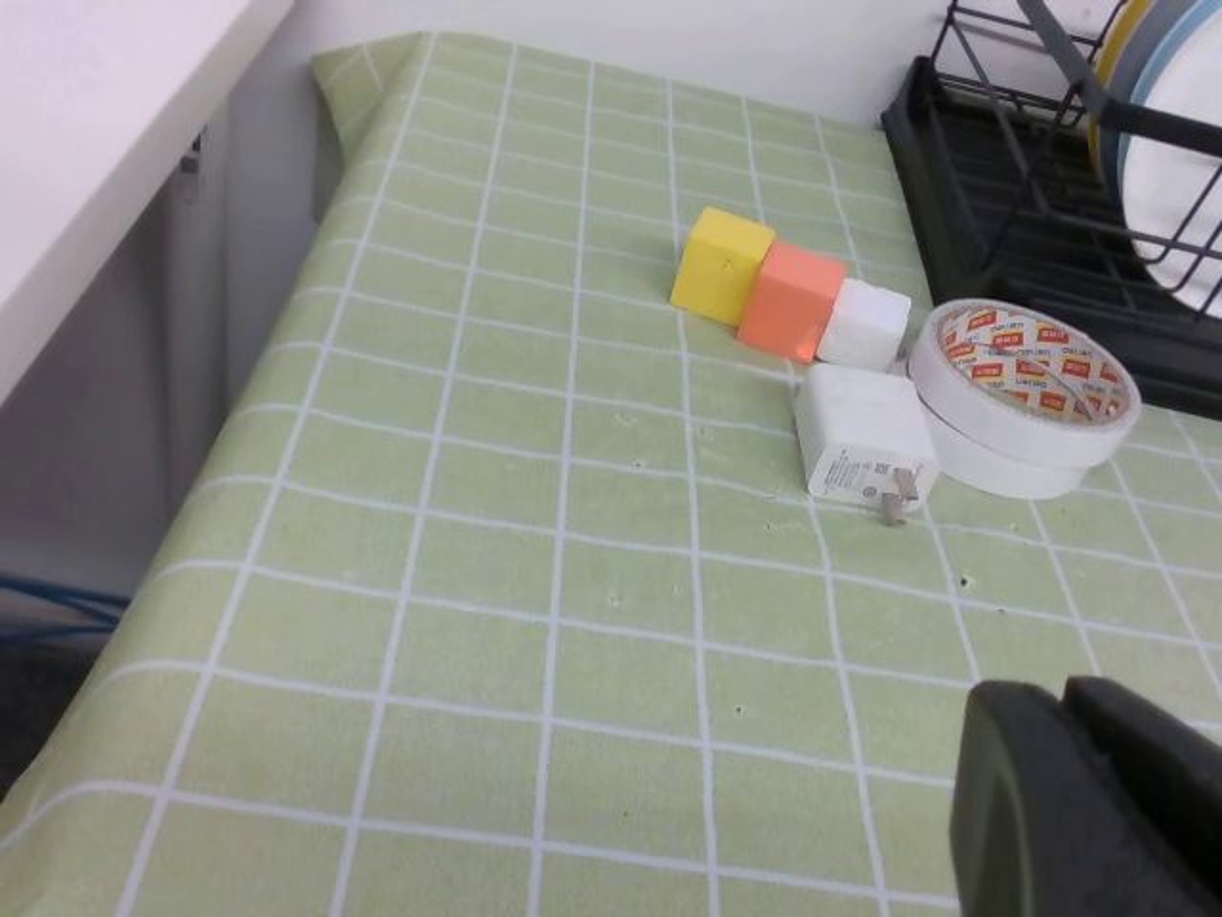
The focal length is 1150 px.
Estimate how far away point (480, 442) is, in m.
0.43
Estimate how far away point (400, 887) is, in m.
0.29
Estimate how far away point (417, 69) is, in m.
0.67
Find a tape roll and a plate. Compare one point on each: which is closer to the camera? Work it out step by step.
Tape roll: at (1016, 381), depth: about 52.8 cm
Plate: at (1165, 180), depth: about 59.4 cm
Compare the depths: 52.8 < 59.4
Closer to the camera: tape roll
